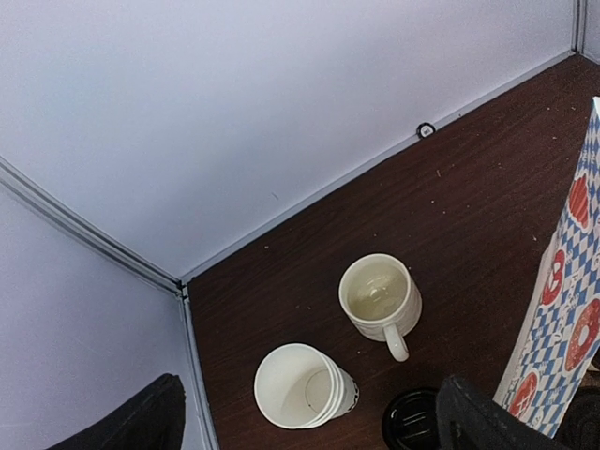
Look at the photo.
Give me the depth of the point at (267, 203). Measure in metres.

0.61 m.

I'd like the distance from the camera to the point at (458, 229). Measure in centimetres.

45 cm.

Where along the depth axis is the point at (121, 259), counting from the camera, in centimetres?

54 cm.

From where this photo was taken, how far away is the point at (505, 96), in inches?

21 in.

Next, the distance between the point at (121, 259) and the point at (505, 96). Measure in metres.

0.85 m.

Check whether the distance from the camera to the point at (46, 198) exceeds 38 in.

No.

